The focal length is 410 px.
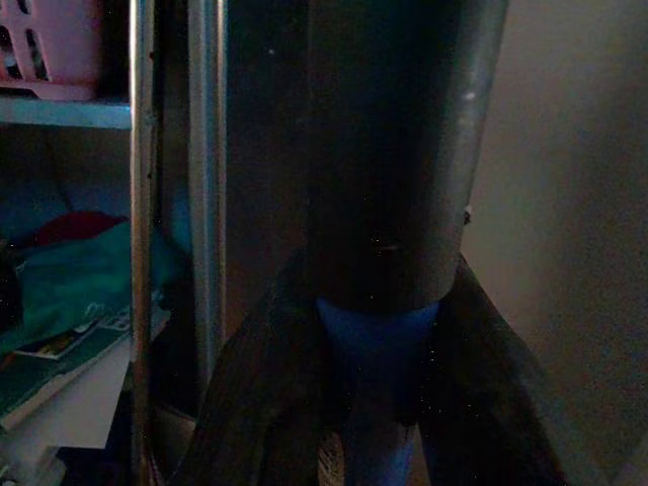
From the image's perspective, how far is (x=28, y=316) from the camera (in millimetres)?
500

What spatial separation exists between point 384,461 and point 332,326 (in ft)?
0.110

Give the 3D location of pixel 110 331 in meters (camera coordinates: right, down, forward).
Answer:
(-0.298, 0.129, 0.561)

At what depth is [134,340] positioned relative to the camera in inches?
20.00

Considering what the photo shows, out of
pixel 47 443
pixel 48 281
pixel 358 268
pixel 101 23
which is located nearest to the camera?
pixel 358 268

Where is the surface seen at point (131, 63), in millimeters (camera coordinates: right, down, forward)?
(-173, -153, 360)

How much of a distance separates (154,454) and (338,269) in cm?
71.7

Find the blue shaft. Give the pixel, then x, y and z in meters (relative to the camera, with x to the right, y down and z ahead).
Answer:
[375, 349], at (0.007, 0.018, 0.065)

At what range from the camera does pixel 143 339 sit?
50.9 centimetres

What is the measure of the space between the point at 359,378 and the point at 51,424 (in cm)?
52.5

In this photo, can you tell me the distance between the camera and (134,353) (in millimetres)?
519

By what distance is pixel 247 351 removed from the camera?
0.062 meters

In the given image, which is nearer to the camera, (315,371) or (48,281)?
(315,371)

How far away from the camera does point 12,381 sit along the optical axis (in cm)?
46.6

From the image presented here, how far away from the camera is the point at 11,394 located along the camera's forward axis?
0.455 metres

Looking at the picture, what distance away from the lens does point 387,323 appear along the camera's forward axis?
62 millimetres

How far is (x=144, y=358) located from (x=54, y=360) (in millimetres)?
103

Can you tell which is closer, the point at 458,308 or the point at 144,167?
the point at 458,308
